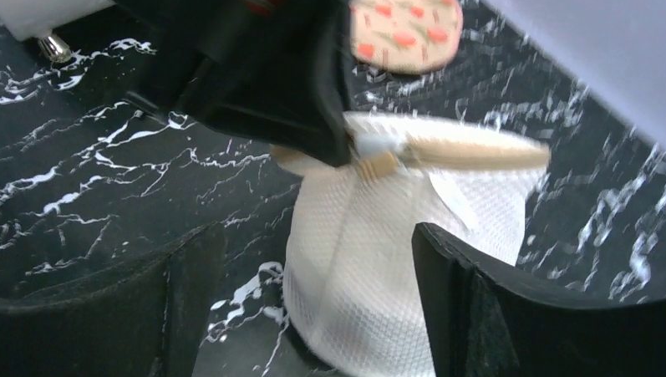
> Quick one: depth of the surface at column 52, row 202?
32.3 centimetres
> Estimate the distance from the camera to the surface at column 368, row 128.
16.4 centimetres
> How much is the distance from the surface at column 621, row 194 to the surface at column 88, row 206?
56.6 centimetres
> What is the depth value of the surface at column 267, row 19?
9.5 centimetres
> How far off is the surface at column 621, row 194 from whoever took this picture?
41.6 centimetres
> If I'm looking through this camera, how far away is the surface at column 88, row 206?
32.6 centimetres
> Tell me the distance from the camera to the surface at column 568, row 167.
42.3 centimetres
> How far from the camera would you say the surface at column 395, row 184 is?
16.8 centimetres
